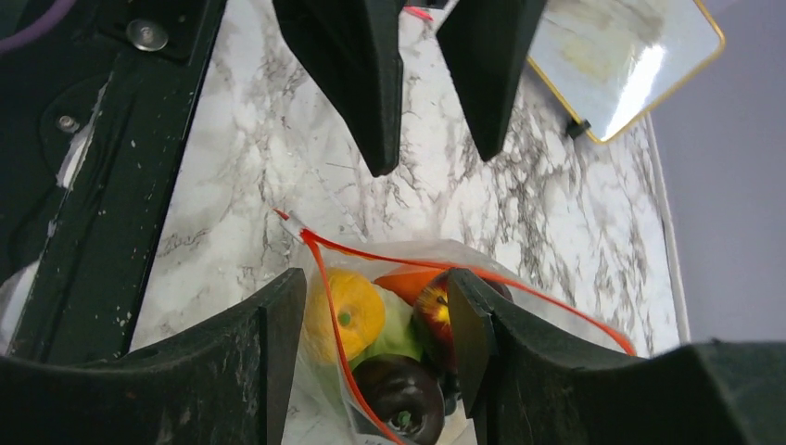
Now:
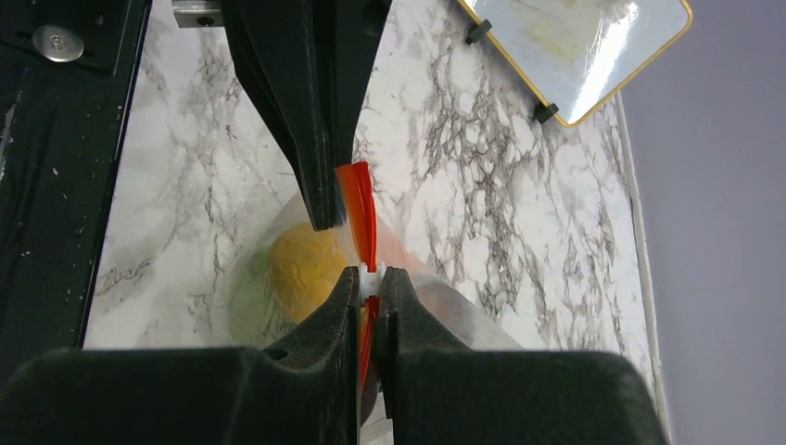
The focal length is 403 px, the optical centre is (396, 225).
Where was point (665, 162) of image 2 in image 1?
[697, 185]
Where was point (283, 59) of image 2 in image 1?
moved
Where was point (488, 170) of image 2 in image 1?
[521, 179]
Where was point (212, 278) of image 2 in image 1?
[260, 253]
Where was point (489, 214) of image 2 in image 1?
[522, 221]
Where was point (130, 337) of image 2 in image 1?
[184, 299]
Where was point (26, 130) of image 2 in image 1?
[113, 106]
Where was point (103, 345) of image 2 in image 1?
[160, 302]
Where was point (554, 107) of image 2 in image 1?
[587, 123]
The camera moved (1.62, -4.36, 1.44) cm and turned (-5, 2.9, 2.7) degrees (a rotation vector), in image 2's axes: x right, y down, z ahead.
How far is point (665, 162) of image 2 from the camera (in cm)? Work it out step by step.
In image 1: (697, 185)
Lens distortion: small
Without the rotation = (697, 185) rotated by (5, -2.9, -2.7) degrees = (667, 138)
Parallax in y = 138 − 162 = -24 px
Pixels from centre = 138 − 225 = -87 px
Depth = (focal length × move down − pixels from centre × move ahead) ÷ parallax = (403 × (-4.36) − (-87) × 1.44) ÷ (-24) = (-1757.08 − (-125.28)) ÷ (-24) = -1631.8 ÷ (-24) = 68.0 cm
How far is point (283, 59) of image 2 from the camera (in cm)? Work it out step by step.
In image 1: it moved, so can't triangulate
Depth by eye ≈ 11.5 cm
